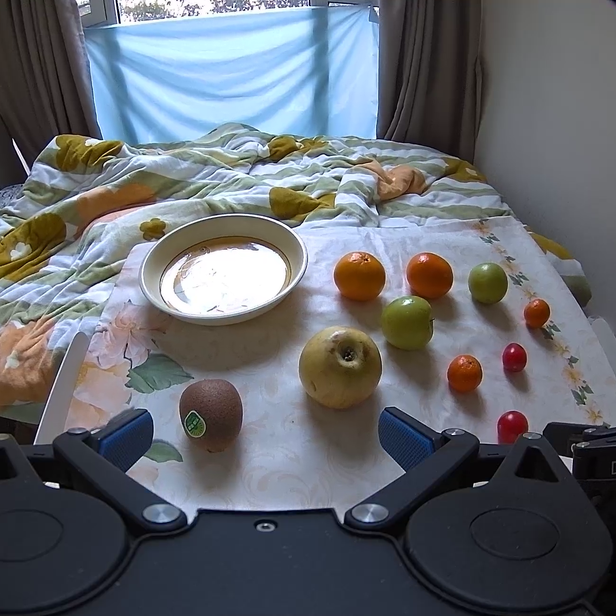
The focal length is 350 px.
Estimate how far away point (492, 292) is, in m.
0.355
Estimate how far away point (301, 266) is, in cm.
38.6
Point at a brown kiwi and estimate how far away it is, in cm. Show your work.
Position in the image: (211, 403)
Endpoints: (210, 379), (210, 452)
Size in pixels = 452 − 379 = 73 px
Real size ≈ 6.0 cm
Depth = focal length × real size / size in pixels = 350 × 6.0 / 73 = 28.8 cm
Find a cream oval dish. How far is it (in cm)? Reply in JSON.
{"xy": [219, 270], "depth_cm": 42.8}
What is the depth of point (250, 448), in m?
0.285
